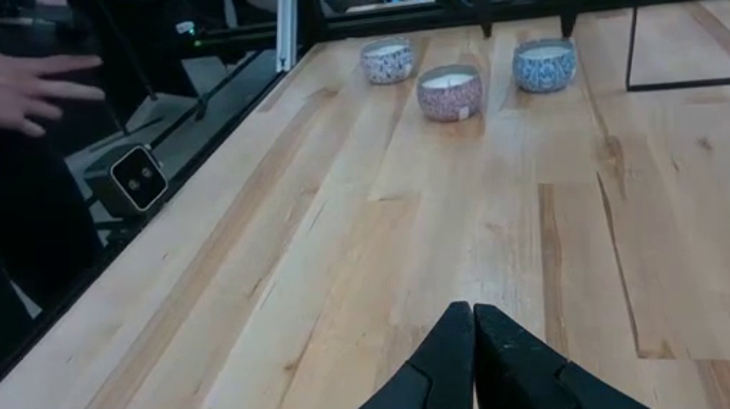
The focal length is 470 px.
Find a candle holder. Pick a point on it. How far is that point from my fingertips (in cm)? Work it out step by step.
Where the fingertips would meet: pixel (481, 328), depth ≈ 10.9 cm
Candle holder: pixel (385, 54), depth ≈ 52.7 cm
Ahead = object depth - fingertip depth = 52.7 - 10.9 = 41.8 cm
Right of the fingertips ≈ -6.6 cm
Down from the fingertips ≈ -23.8 cm
Straight-line distance = √(ahead² + right² + down²) = √(41.8² + (-6.6)² + (-23.8)²) = 48.6 cm
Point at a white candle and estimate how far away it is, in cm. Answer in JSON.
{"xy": [456, 78], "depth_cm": 44.7}
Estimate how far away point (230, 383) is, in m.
0.254
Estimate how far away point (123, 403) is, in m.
0.255
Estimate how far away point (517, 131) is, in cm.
41.8
